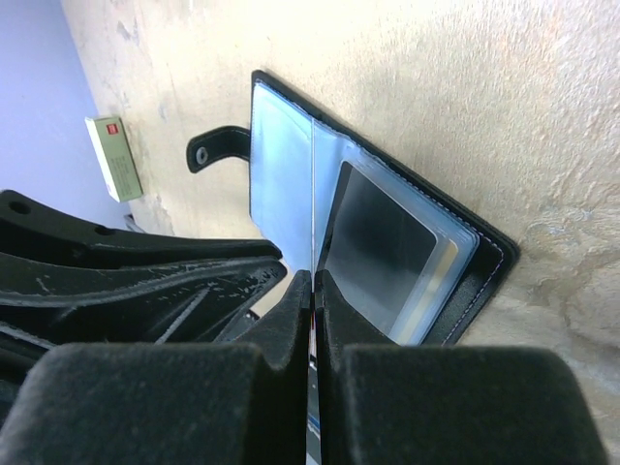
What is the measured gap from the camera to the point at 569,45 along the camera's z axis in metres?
0.09

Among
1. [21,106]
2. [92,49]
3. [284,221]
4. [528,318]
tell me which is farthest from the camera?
[21,106]

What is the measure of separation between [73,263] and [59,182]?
22.77 inches

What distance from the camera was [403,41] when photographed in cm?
13.0

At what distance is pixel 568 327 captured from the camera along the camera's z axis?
0.12 m

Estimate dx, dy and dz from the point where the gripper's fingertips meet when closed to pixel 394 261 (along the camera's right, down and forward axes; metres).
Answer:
(0.033, -0.006, 0.004)

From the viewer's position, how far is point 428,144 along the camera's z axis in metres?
0.14

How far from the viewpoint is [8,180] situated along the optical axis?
589mm

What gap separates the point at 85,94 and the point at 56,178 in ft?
0.49

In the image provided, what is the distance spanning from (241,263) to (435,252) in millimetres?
83

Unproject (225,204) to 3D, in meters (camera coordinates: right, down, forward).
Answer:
(-0.074, -0.027, 0.311)

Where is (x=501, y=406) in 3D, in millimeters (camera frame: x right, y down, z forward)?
(15, 14, 31)

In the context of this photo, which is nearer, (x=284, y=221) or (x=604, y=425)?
(x=604, y=425)

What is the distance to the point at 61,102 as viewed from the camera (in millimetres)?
607

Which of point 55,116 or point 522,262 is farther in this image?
point 55,116

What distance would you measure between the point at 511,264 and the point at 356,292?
0.251ft

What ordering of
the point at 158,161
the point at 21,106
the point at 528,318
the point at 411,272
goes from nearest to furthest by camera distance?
the point at 528,318, the point at 411,272, the point at 158,161, the point at 21,106

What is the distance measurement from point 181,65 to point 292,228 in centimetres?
16.7

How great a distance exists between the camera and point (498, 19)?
104mm

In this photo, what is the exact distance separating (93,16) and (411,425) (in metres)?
0.56

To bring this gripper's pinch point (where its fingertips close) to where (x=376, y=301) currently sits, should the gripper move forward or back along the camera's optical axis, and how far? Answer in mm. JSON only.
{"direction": "forward", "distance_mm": 23}

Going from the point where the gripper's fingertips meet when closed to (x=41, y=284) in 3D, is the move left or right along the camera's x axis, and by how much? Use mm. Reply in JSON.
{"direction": "left", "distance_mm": 98}

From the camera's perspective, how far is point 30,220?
0.507ft

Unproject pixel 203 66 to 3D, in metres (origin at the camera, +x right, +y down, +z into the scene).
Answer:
(-0.077, -0.117, 0.257)

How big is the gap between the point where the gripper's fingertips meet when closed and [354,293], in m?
0.04

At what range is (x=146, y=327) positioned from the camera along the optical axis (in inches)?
6.63

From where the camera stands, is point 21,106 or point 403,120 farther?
point 21,106
